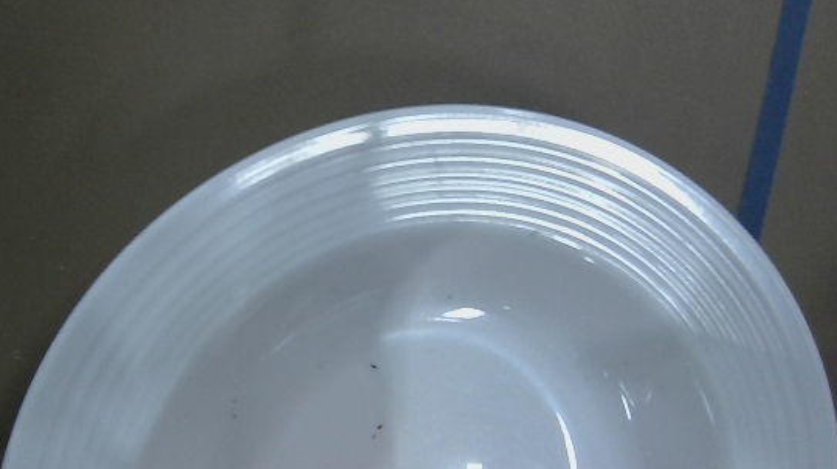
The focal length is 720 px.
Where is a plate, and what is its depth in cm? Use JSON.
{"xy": [468, 169], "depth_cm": 17.3}
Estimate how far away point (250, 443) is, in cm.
19.2
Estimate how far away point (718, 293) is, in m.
0.187
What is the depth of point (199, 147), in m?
0.195
